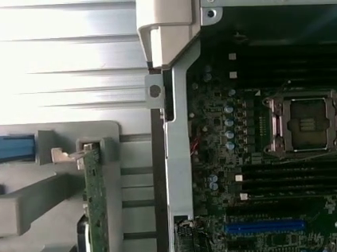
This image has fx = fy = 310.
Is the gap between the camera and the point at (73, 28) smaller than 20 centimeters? no
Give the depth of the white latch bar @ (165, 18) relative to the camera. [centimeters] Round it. 21 centimeters
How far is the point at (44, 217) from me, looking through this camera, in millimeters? 371 millimeters
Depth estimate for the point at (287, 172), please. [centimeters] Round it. 36 centimeters
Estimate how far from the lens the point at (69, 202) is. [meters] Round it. 0.37 meters
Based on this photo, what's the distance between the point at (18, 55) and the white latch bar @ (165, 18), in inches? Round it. 10 inches
